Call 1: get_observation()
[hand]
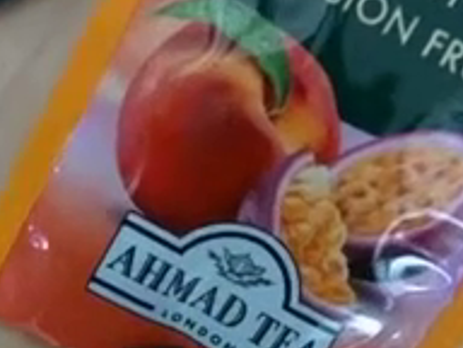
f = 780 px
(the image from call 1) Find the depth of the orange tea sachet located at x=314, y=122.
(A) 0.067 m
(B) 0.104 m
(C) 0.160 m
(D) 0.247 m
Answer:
(B)
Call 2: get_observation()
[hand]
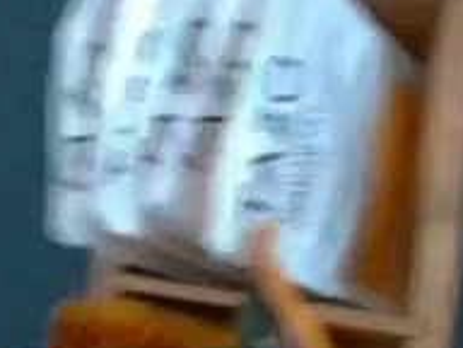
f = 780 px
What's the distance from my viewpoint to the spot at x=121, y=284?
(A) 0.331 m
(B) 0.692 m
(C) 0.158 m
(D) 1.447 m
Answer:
(C)
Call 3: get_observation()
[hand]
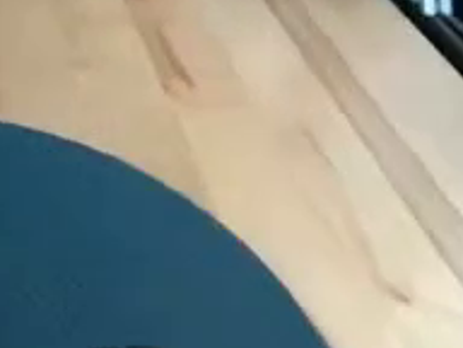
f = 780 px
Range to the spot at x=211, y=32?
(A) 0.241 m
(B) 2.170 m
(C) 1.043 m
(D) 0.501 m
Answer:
(D)
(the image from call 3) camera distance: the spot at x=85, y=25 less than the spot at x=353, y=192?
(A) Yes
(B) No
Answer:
(B)
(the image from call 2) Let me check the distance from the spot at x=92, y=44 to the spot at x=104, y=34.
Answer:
0.003 m
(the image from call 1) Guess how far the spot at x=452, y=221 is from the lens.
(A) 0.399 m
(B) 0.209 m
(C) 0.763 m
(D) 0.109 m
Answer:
(D)
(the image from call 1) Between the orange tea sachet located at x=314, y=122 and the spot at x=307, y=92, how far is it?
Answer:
0.004 m
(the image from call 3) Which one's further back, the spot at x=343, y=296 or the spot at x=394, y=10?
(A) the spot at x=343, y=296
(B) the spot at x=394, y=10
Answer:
(B)
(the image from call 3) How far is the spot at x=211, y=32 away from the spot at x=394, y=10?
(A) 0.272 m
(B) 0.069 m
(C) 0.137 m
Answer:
(C)
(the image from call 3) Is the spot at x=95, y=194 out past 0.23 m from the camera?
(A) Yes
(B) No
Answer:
(A)
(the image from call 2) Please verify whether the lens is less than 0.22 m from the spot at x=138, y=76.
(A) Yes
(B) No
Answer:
(A)
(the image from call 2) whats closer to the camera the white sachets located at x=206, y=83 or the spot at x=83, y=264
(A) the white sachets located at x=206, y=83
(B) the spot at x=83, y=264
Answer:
(A)
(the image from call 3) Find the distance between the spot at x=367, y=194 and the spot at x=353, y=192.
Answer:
0.007 m
